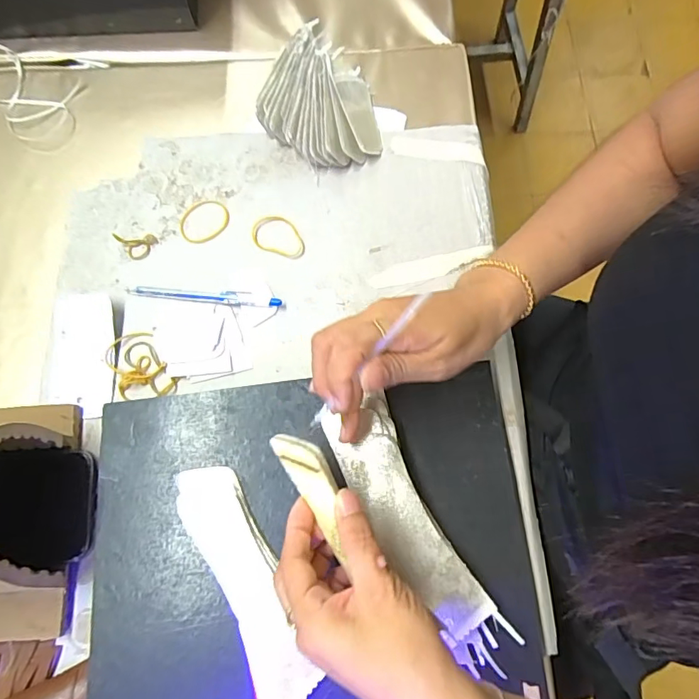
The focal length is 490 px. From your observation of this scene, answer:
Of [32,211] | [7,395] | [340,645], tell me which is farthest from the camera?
[32,211]

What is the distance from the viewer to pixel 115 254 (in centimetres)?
43.9

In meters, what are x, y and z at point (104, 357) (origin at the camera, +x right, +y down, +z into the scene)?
(-0.206, 0.007, 0.410)

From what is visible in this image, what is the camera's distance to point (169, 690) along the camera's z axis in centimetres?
32.4

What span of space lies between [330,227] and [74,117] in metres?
0.29

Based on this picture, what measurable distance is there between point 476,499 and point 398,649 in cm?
14.6

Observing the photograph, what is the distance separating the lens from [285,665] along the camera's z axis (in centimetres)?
32.1

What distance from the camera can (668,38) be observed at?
4.695ft

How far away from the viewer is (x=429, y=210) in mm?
448

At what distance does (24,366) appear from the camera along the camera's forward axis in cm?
41.1

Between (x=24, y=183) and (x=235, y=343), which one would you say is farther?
(x=24, y=183)

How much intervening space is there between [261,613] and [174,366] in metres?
0.20

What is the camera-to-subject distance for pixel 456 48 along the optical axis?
19.78 inches

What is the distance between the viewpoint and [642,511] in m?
0.21

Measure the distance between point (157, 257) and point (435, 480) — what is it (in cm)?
30.6

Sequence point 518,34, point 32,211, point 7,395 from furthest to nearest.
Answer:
point 518,34 > point 32,211 > point 7,395

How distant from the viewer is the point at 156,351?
413mm

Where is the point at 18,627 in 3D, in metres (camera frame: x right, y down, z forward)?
(-0.233, 0.195, 0.344)

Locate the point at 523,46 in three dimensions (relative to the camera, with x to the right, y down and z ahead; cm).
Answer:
(47.5, -82.3, 133.1)

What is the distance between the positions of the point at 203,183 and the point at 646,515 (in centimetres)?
43.0

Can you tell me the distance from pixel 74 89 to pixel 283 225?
27.0 centimetres

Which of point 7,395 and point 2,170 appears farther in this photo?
point 2,170

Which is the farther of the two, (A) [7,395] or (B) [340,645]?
(A) [7,395]
